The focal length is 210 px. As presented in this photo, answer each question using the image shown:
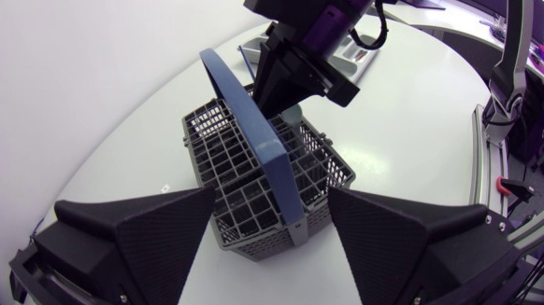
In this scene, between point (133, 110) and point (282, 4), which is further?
point (133, 110)

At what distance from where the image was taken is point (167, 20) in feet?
1.784

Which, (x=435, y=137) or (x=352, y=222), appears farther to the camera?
(x=435, y=137)

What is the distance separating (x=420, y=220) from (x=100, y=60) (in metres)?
0.725

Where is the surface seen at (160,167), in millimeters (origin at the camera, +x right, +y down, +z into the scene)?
(-242, 36, 415)

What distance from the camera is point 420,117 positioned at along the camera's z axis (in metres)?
0.368

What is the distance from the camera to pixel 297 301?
23.0 centimetres

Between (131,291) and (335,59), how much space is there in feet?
1.836

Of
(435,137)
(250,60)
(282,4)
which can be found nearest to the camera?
(282,4)

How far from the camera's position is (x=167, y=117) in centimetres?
51.7

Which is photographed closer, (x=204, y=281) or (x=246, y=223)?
(x=246, y=223)

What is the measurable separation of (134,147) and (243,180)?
41.6 centimetres

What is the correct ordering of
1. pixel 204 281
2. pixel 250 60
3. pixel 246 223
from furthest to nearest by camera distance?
pixel 250 60 > pixel 204 281 > pixel 246 223

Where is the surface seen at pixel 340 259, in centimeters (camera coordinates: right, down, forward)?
(9.4, 14.9, 25.5)

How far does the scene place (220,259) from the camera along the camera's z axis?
0.929 feet

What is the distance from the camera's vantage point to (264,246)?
22.6cm

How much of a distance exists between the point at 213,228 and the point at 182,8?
2.372 feet

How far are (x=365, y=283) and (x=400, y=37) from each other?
81.9 cm

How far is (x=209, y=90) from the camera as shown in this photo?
550mm

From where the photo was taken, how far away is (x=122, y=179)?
413 millimetres

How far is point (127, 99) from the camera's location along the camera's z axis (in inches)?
22.07

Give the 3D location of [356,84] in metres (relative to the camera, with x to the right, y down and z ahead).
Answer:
(0.204, -0.161, 0.460)

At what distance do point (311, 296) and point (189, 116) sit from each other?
0.312 m
